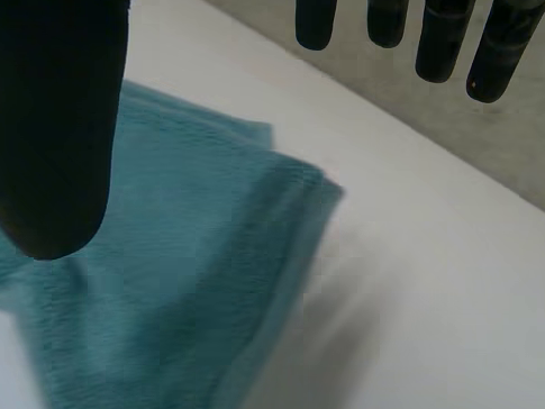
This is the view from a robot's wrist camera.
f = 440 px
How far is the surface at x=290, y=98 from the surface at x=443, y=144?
Approximately 24.2 cm.
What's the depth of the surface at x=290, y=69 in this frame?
Approximately 64.4 cm.
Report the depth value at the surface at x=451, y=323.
Approximately 31.9 cm.
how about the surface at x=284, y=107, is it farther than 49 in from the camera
Nope.
